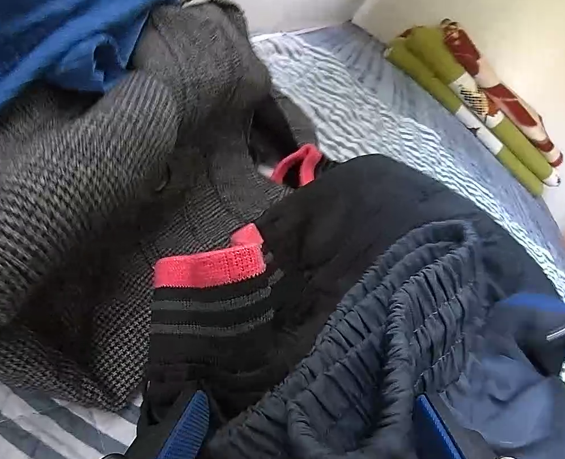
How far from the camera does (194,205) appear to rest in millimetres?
247

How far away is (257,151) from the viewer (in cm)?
31.4

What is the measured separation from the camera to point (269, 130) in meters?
0.316

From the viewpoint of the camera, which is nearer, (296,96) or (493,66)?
(296,96)

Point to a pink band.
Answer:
[211, 264]

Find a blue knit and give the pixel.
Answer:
(38, 43)

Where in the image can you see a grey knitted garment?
(43, 196)

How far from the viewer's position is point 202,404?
0.093 metres

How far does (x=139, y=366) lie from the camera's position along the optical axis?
15.7 centimetres

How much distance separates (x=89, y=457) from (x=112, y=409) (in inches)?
1.13

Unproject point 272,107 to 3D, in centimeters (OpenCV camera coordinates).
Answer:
(-1.0, -11.0, 30.1)

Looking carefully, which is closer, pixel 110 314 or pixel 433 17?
pixel 110 314

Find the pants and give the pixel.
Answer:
(366, 321)

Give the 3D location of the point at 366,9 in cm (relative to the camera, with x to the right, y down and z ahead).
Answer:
(37.1, -109.6, 142.4)

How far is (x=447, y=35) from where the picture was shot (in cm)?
114.6

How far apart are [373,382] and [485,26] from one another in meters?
1.802

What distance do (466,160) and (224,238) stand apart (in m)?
0.853

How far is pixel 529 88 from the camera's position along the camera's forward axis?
1341 mm

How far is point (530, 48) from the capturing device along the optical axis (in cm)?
121.5

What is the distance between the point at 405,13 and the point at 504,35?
48.2 cm

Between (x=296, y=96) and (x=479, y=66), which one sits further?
(x=479, y=66)
